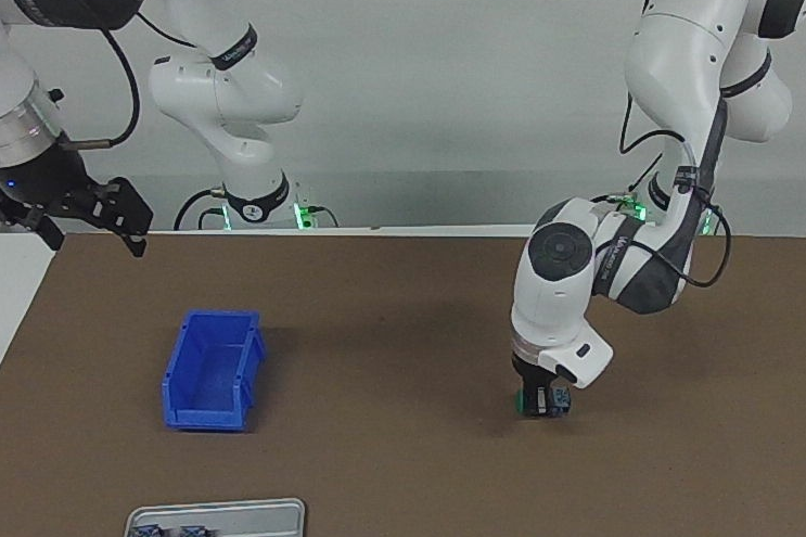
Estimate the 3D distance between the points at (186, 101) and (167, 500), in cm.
64.4
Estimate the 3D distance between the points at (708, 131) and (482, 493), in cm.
54.5
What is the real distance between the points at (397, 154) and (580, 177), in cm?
53.2
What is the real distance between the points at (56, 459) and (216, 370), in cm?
25.1
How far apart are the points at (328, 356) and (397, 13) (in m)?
0.90
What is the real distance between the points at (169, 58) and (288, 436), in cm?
64.7
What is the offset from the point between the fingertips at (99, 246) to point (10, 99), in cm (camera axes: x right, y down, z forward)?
4.5, -7.8, -20.7
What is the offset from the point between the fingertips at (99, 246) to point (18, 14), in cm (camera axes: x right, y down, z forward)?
4.7, -14.8, -20.1
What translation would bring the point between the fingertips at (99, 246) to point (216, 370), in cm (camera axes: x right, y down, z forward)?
0.5, 13.7, 32.7
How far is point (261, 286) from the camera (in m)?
1.17
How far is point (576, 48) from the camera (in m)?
1.61
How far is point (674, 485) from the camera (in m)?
0.96
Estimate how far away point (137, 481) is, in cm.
94.5
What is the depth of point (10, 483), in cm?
93.9
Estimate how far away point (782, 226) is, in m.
2.11
